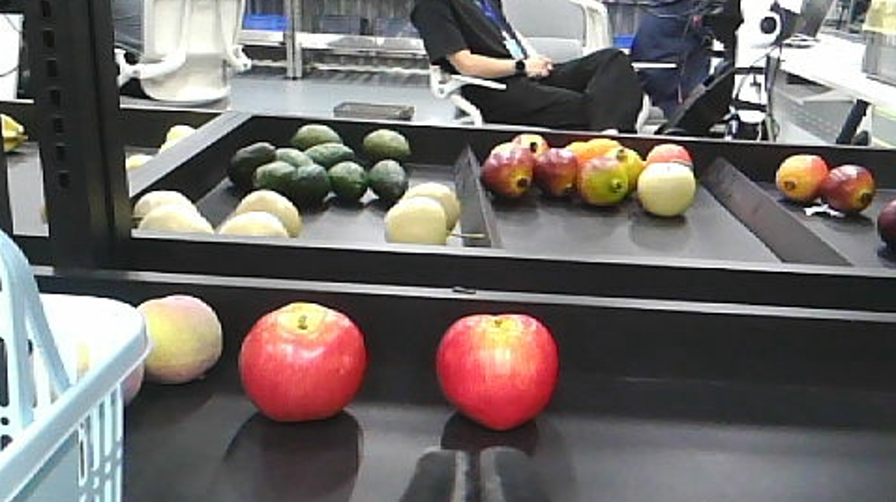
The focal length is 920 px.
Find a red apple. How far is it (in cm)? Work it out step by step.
Position in the image: (499, 358)
Endpoints: (437, 372), (557, 372)
Span in the image = 557 − 437 = 120 px
Real span ≈ 9.5 cm
Distance = focal length × real span ÷ span in the image = 920 × 9.5 ÷ 120 = 72.8 cm
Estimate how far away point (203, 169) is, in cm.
133.8
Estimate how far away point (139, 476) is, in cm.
65.6
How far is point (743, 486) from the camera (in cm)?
68.3
